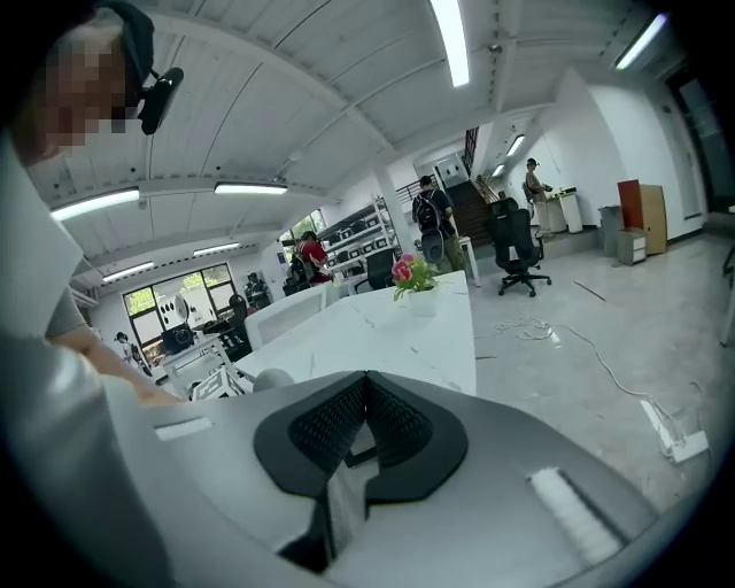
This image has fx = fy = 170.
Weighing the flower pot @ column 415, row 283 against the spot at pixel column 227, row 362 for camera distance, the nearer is the flower pot @ column 415, row 283.
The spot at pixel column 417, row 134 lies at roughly 2.52 m from the camera.
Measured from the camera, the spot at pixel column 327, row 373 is 0.31 m away.
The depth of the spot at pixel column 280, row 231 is 4.77 m.
